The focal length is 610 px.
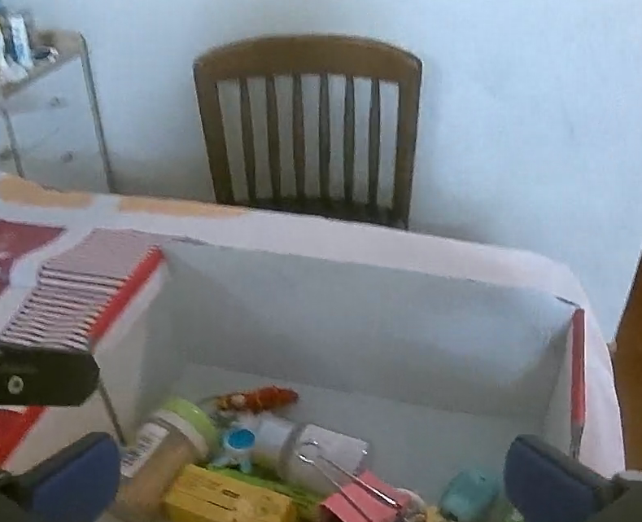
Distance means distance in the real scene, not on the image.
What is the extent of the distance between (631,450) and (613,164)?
659mm

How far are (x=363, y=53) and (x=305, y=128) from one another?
0.219 meters

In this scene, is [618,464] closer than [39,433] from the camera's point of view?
No

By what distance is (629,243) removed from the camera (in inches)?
48.73

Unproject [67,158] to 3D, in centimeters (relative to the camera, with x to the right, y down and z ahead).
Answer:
(-57.0, -23.7, 127.6)

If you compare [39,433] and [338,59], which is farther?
[338,59]

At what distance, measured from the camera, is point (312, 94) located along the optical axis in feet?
3.998

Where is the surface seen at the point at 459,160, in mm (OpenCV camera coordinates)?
(287, -210, 1232)

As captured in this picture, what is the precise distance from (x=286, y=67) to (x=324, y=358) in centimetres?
87.6

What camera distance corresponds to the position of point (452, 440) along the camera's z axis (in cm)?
38.8

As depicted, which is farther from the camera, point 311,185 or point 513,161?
point 311,185

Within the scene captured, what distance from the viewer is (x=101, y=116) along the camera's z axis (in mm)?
1377

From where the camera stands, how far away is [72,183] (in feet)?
4.270

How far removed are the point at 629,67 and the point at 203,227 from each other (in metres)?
0.891

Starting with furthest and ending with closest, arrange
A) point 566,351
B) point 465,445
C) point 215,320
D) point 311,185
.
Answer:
point 311,185 > point 215,320 > point 465,445 > point 566,351

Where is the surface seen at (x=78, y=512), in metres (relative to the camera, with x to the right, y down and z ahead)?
(-0.046, 0.047, 0.102)

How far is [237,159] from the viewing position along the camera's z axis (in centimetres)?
129.5

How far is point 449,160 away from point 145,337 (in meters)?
0.967

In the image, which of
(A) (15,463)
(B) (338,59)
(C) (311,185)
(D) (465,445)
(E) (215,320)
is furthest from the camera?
(C) (311,185)

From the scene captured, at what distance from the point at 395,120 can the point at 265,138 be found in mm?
278

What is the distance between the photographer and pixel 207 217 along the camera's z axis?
2.085 feet

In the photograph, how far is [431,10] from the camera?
107.2cm

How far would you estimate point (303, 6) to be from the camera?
3.692ft
